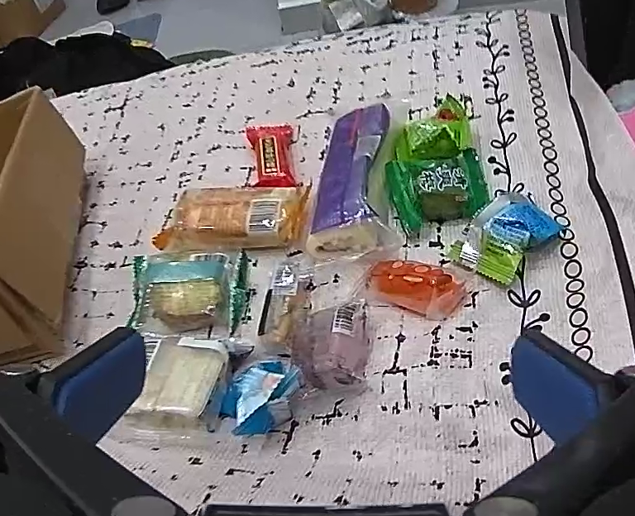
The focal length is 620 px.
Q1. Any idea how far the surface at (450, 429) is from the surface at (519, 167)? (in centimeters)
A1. 16.9 centimeters

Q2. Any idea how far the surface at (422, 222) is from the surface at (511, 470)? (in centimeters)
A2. 16.5 centimeters

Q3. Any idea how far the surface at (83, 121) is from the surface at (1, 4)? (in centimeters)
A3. 164.6 centimeters

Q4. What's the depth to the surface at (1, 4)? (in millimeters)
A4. 1779 millimeters

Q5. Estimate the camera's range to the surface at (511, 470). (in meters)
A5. 0.260 meters

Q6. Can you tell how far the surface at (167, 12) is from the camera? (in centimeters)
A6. 175.9 centimeters

